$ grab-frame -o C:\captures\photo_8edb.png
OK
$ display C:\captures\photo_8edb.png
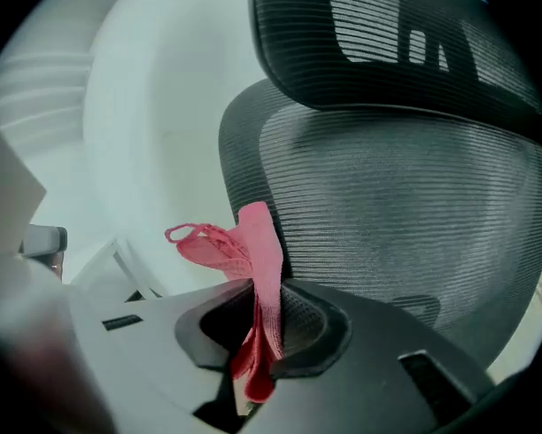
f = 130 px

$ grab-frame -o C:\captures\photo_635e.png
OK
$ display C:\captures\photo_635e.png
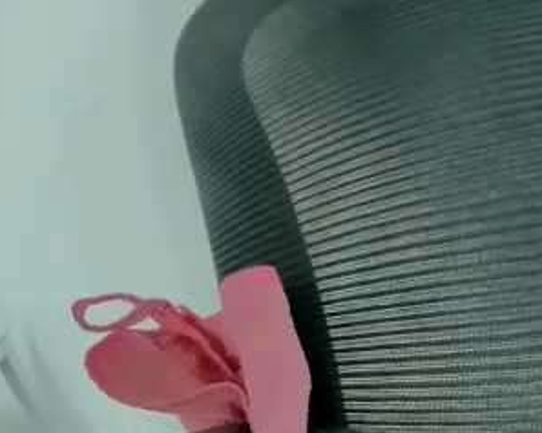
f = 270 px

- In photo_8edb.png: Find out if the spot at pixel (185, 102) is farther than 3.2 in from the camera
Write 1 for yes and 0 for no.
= 1
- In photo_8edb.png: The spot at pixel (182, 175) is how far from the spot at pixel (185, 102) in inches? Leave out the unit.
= 5.7
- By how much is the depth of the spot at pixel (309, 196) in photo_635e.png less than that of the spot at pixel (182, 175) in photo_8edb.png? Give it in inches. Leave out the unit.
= 4.0
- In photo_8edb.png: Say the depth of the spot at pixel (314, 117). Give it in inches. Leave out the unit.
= 4.1
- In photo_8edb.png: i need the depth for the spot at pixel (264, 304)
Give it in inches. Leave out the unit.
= 3.4
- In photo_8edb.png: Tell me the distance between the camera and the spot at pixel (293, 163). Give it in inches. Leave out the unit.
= 4.8
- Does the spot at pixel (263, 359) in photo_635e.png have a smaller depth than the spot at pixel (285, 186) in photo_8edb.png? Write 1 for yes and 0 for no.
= 1
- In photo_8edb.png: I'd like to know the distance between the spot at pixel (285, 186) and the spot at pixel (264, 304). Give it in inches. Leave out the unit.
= 4.1
